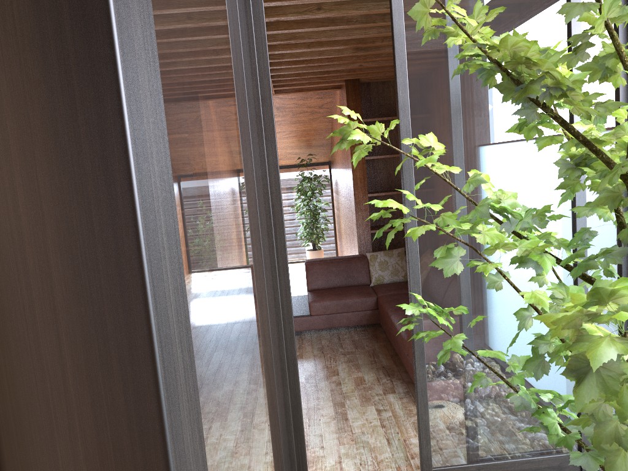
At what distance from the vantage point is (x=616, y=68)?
1.28 meters

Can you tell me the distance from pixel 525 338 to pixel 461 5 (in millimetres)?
1422

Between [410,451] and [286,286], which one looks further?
[410,451]

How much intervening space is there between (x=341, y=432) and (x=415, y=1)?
2222mm

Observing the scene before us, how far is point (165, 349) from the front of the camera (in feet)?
0.66

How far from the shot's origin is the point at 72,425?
0.62 ft

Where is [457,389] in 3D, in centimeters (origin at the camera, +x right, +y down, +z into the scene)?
(59, 66, 238)

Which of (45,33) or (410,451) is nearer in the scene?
(45,33)

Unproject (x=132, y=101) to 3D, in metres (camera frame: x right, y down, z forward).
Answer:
(-0.07, -0.05, 0.19)

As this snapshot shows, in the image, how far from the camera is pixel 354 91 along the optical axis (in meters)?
5.45

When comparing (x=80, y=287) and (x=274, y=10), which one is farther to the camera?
(x=274, y=10)

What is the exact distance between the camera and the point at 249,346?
114cm

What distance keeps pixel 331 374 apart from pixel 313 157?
15.3ft

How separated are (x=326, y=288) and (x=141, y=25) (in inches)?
200

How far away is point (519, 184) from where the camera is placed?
228 cm

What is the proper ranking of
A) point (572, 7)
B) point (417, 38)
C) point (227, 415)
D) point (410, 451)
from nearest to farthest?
point (227, 415) → point (572, 7) → point (417, 38) → point (410, 451)

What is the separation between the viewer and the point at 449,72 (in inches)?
86.9

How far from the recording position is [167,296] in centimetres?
21

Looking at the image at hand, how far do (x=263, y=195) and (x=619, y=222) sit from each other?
49.6 inches

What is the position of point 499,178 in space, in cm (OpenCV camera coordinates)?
(74, -25, 227)

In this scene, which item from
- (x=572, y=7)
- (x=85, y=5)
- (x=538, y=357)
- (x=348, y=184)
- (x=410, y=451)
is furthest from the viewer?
(x=348, y=184)

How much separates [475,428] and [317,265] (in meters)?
3.05

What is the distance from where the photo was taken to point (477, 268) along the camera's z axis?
48.0 inches
